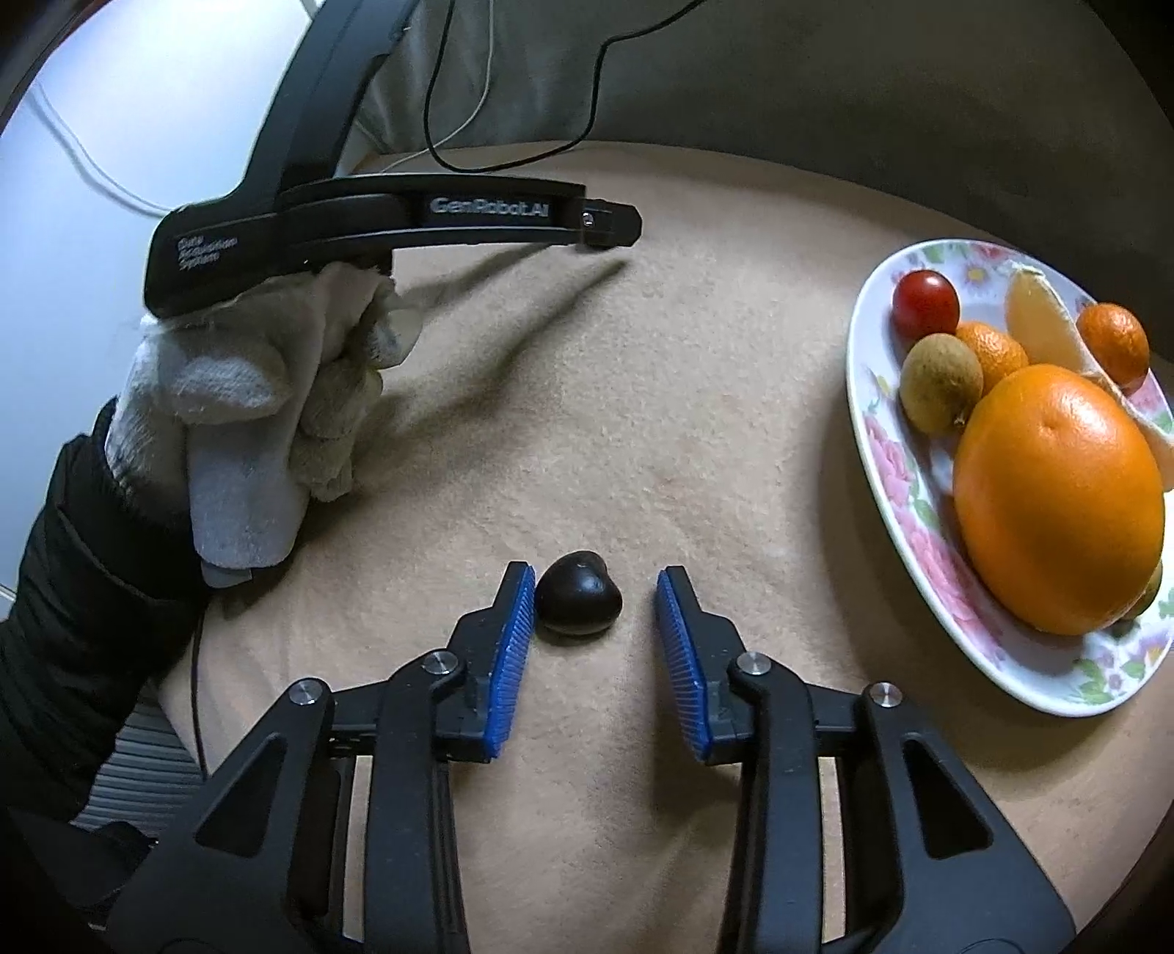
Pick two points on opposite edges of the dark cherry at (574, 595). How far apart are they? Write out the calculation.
Actual size ≈ 2.3 cm
Opposite edges: (556, 561), (594, 634)
Apparent size = sqrt((594 - 556)^2 + (634 - 561)^2) = 82 px
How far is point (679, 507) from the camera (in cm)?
13.6
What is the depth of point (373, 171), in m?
0.344
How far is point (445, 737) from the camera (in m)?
0.063
